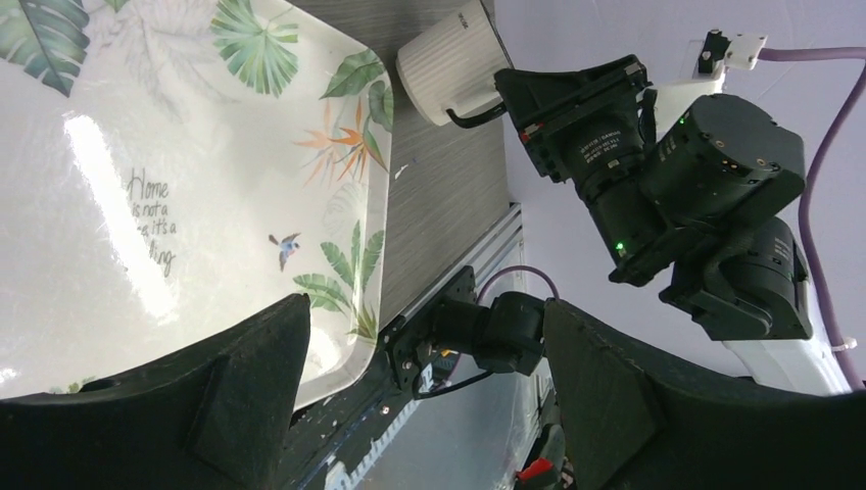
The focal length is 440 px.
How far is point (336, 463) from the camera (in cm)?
43.4
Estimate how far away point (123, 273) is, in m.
0.247
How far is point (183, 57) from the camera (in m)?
0.264
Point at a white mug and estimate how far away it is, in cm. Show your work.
Pixel: (449, 61)
Edges: (434, 26), (482, 123)
Apparent span = √((482 - 434)² + (123 - 26)²) = 108 px
Actual span ≈ 10.0 cm
Distance = focal length × actual span / apparent span = 440 × 10.0 / 108 = 40.7 cm
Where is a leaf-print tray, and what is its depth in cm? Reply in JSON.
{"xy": [196, 123], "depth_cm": 27.5}
